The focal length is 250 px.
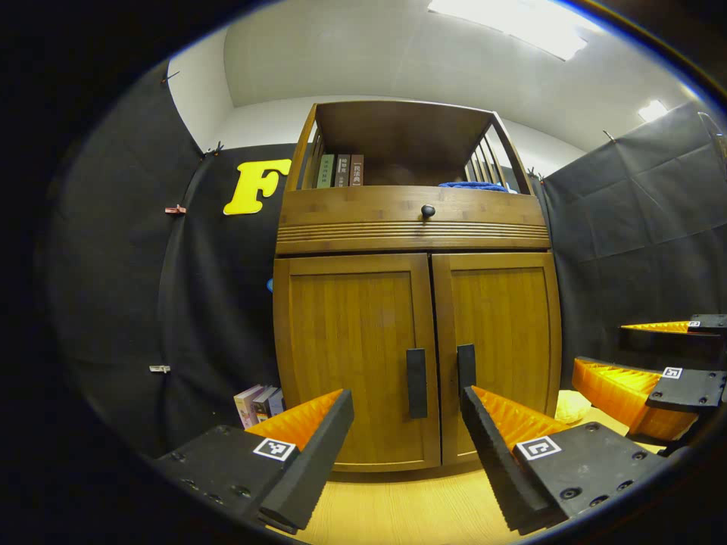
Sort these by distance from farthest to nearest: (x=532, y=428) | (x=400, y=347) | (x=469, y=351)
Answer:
(x=400, y=347)
(x=469, y=351)
(x=532, y=428)

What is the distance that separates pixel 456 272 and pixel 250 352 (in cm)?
80.0

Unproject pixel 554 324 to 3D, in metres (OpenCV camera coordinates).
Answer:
(0.380, 0.121, 0.366)

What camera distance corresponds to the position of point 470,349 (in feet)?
1.12

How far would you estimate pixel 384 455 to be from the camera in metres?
0.35

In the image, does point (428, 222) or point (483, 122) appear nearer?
point (428, 222)

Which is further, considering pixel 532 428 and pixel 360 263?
pixel 360 263

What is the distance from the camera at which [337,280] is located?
16.37 inches

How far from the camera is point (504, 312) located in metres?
0.38

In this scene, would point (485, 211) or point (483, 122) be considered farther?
point (483, 122)

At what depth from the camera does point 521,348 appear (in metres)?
0.37

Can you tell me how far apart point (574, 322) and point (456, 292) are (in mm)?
1019

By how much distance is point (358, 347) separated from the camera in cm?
39.4

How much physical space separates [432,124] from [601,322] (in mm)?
1222

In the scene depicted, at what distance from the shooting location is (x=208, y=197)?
2.952 feet

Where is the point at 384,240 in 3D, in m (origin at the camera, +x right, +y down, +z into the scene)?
(0.036, -0.065, 0.426)

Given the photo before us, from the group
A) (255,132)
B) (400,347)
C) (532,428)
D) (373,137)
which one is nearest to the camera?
(532,428)

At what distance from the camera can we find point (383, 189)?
459 mm

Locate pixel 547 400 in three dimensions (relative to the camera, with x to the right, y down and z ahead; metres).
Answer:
(0.377, 0.316, 0.335)

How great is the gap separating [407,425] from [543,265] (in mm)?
450

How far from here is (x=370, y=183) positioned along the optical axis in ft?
2.93

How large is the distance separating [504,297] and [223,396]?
103.1cm

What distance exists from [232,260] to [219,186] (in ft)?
1.42
